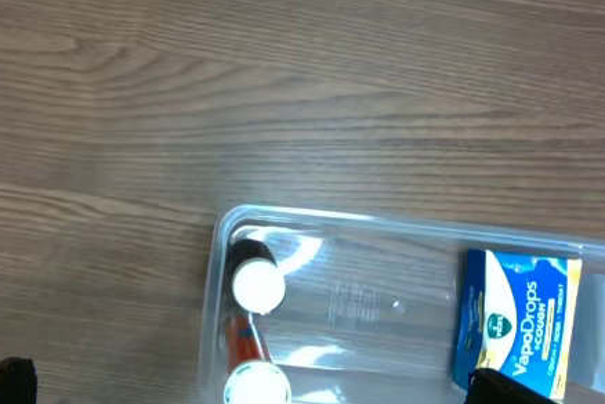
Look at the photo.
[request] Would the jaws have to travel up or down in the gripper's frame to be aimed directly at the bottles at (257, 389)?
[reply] down
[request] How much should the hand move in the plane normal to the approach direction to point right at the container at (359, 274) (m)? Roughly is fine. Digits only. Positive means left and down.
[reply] [-0.09, 0.13]
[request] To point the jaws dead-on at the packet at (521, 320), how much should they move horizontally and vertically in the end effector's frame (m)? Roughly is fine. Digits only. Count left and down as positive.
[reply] [-0.20, 0.14]
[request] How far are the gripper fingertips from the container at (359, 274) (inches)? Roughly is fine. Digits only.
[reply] 11
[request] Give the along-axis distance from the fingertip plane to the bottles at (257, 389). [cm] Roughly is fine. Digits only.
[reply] 6
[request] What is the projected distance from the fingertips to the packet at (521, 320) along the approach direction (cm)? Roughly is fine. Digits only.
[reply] 20
